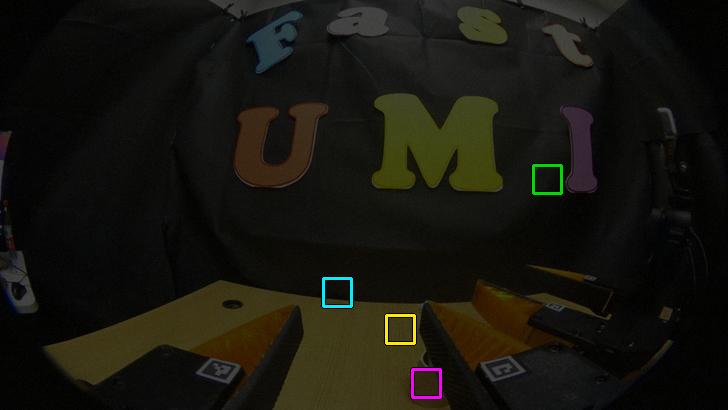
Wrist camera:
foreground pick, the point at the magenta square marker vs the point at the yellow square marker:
The point at the magenta square marker
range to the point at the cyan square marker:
22.9 inches
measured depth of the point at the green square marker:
21.0 inches
